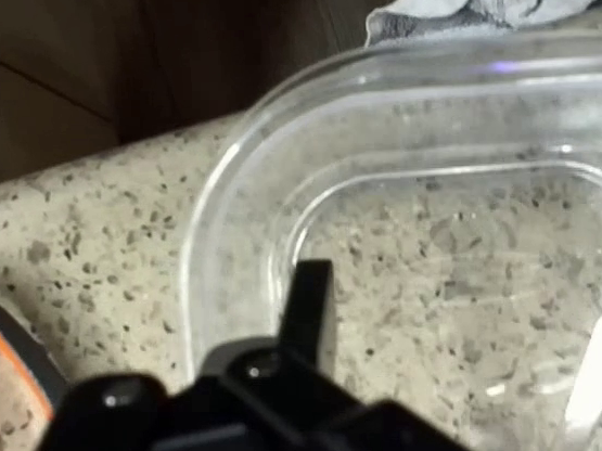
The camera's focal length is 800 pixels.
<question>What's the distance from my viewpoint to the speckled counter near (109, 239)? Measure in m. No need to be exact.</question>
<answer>0.21 m</answer>
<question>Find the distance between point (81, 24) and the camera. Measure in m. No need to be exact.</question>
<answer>1.01 m</answer>
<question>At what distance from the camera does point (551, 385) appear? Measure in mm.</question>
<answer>205 mm</answer>
